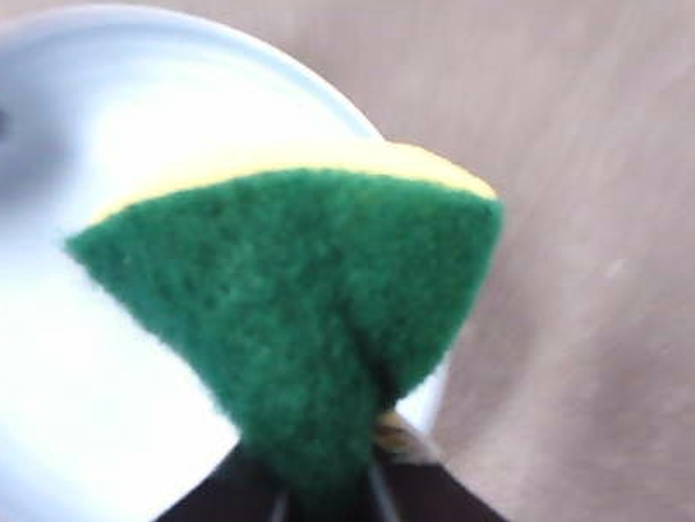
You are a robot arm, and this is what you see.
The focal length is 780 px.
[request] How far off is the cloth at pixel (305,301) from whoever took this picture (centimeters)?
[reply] Approx. 9.7 cm.
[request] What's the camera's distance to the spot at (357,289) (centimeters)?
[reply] Approx. 9.9 cm.
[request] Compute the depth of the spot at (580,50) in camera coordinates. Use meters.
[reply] Approx. 0.455 m.
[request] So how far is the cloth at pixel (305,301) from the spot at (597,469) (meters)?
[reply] Approx. 0.282 m.
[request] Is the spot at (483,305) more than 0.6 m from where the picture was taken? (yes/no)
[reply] No.
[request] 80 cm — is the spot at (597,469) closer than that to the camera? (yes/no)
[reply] Yes.
